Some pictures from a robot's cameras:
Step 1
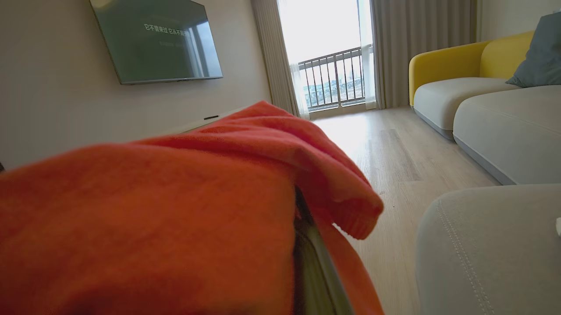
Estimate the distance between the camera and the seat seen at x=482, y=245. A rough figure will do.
31 cm
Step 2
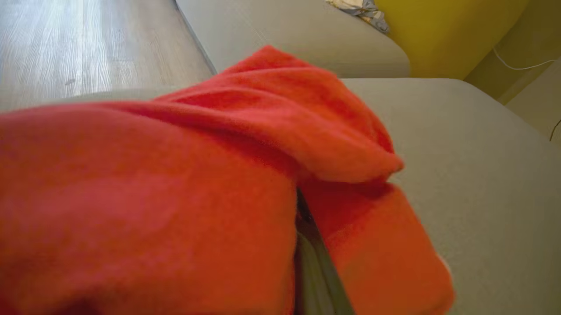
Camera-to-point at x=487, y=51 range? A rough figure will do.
71 cm
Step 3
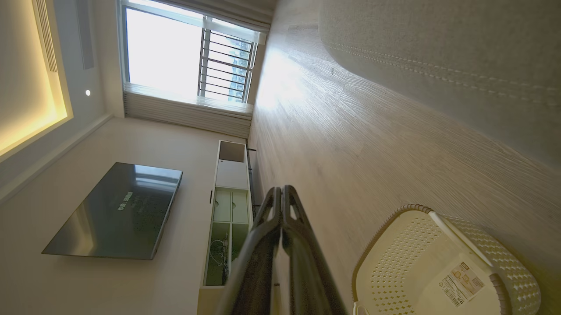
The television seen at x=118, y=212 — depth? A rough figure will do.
185 cm
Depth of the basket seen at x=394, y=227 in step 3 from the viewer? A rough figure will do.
41 cm
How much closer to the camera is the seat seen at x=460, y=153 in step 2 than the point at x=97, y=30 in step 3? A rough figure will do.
237 cm
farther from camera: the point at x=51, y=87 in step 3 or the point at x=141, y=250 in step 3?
The point at x=51, y=87 in step 3
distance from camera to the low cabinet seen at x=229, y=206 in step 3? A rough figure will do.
184 cm
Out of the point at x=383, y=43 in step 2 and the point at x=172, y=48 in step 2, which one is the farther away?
The point at x=172, y=48 in step 2
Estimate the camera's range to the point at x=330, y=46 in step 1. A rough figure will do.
334 cm
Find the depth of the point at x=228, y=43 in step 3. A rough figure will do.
329 cm
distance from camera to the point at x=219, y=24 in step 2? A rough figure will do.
67 cm
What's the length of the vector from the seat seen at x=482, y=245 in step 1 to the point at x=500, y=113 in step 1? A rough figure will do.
92 cm
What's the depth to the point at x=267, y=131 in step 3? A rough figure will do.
247 cm
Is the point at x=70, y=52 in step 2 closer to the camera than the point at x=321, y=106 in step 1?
Yes
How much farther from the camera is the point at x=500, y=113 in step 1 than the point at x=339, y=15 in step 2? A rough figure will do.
23 cm
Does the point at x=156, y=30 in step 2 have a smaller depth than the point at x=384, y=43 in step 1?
Yes
